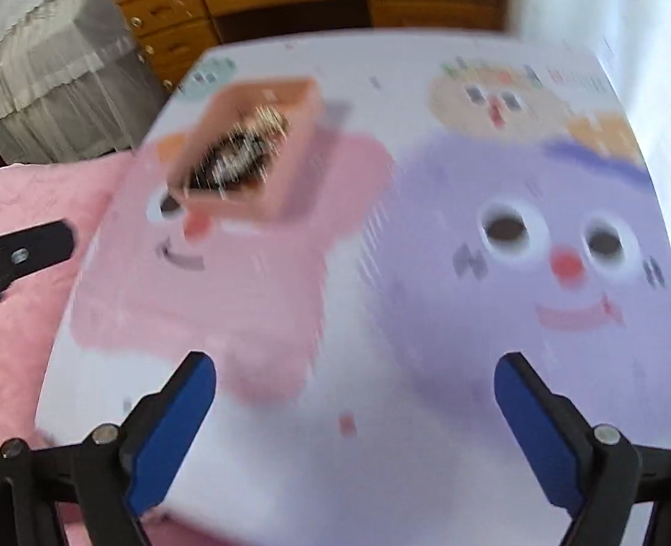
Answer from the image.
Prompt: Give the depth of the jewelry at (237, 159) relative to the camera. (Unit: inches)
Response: Relative to the camera, the jewelry at (237, 159) sits at a depth of 15.1 inches.

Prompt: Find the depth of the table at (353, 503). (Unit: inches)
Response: The camera sees the table at (353, 503) at a depth of 9.5 inches.

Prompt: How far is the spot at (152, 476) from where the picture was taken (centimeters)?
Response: From where the picture was taken, the spot at (152, 476) is about 7.0 centimeters away.

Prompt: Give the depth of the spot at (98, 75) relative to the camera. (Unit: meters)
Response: The spot at (98, 75) has a depth from the camera of 1.034 meters.

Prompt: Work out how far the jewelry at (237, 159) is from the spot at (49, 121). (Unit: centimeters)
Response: The direct distance between the jewelry at (237, 159) and the spot at (49, 121) works out to 160.4 centimeters.

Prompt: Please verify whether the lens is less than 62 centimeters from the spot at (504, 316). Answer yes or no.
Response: Yes

